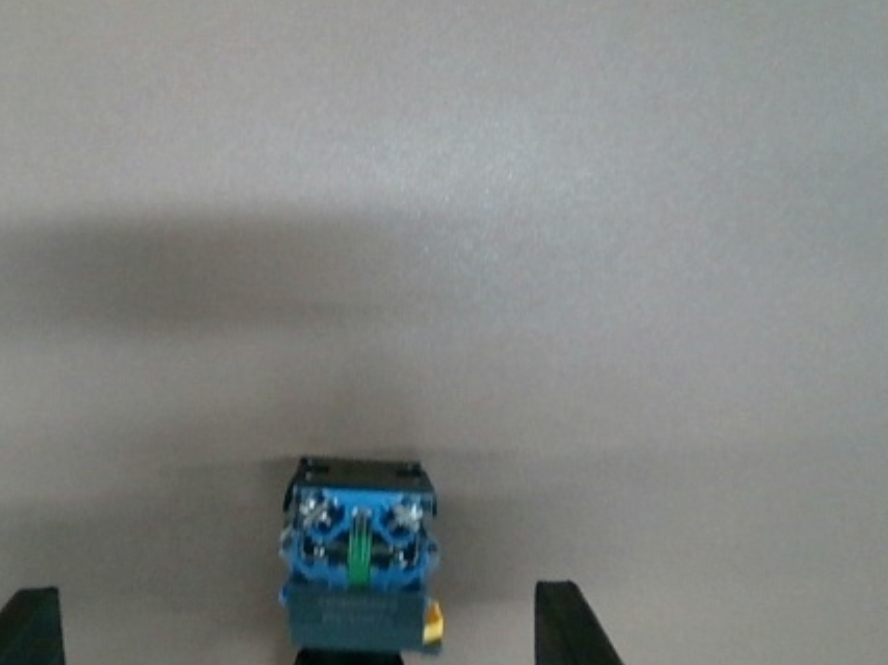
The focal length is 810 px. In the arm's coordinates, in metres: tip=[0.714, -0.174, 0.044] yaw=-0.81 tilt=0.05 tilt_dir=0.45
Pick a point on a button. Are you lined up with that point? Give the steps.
Button: pixel (354, 639)
Where the gripper would land: (302, 564)
Gap right in the picture ~ 0.012 m
Gap up in the picture ~ -0.018 m
Picture right, in the arm's axes = (cos(yaw), sin(yaw)) = (cos(-0.81), sin(-0.81)) = (0.689, -0.724)
Picture up, in the arm's axes = (-sin(yaw), cos(yaw)) = (0.724, 0.689)
Move = gap right * picture right + gap up * picture up = 0.012 * (0.689, -0.724) + (-0.018) * (0.724, 0.689) = (-0.005, -0.021) m
Goal = tip + move = (0.714, -0.174) + (-0.005, -0.021) = (0.709, -0.195) m
Distance to move = sqrt((-0.005)**2 + (-0.021)**2) = 0.022 m
Lined up (within 0.02 m)? 0.022 >= 0.02, so no
